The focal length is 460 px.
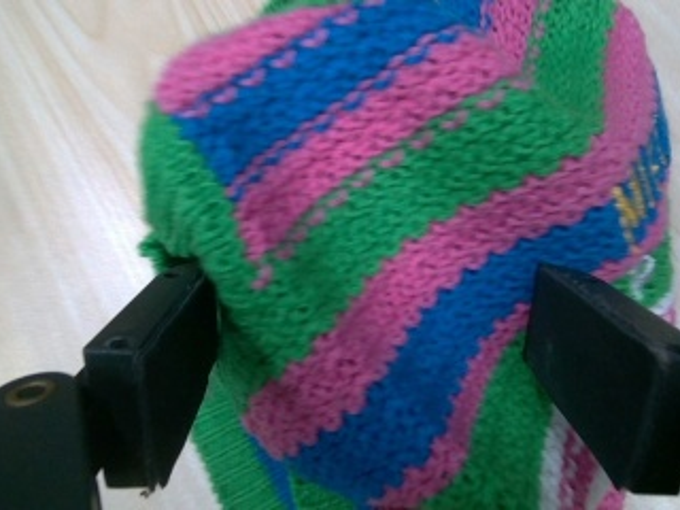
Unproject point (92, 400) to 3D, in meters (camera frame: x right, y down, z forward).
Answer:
(-0.035, 0.021, 0.064)

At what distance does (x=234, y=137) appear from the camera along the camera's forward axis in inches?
3.31

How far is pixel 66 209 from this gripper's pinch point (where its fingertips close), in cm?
10.9

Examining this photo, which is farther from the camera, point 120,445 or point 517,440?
point 517,440

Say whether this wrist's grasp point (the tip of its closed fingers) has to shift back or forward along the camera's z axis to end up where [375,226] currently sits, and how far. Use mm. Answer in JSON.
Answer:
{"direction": "back", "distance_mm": 26}

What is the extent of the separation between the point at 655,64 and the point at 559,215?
0.084m

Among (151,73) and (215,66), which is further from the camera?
(151,73)

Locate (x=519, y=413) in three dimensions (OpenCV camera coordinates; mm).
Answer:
(36, 32, 93)

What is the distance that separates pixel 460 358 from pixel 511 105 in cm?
4.8

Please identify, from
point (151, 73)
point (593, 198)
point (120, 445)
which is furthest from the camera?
point (151, 73)

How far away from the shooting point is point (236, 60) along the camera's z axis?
0.288ft

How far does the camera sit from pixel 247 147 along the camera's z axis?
0.277 feet

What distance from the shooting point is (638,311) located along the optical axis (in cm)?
7.6

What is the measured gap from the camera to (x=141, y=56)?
0.522ft

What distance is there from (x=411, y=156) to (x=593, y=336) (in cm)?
4.4

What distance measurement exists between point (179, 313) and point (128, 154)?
100 mm

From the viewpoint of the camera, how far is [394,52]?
8.4cm

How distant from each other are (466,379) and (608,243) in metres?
0.038

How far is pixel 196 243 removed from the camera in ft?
0.284

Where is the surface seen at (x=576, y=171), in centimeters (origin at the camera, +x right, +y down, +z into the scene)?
(4.4, -1.6, 8.6)

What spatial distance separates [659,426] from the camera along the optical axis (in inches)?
2.59

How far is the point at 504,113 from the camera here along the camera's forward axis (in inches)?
3.31

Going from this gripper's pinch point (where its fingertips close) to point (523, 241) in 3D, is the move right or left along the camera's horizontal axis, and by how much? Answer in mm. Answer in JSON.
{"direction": "right", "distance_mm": 30}

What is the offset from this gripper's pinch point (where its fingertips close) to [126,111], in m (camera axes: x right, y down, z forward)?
(-0.079, -0.058, 0.043)

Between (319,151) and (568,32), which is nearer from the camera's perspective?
(319,151)

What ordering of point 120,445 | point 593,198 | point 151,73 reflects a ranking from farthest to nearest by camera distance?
point 151,73, point 593,198, point 120,445

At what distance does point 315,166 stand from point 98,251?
0.099 m
